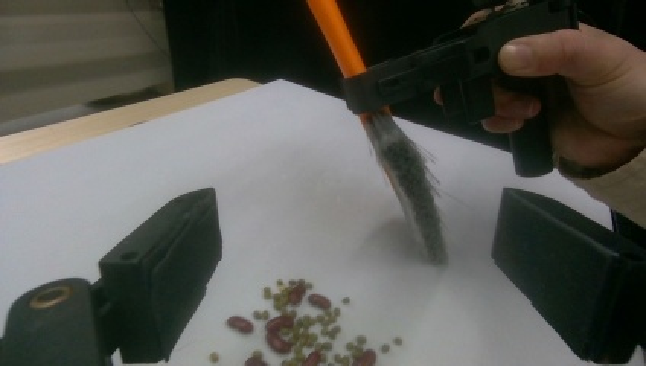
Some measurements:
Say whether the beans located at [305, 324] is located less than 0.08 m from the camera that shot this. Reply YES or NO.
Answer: NO
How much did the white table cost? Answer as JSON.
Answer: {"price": null, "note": "can't tell from the photo"}
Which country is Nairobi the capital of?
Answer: Kenya
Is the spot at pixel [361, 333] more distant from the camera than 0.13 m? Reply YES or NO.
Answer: YES
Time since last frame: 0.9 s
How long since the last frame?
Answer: It has been 0.9 s since the last frame.
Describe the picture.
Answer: A hand uses a black gripping tool to hold a brush over a white surface scattered with red beans and small green ones, with dark gripper jaws at either side.
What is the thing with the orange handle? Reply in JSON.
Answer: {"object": "brush"}
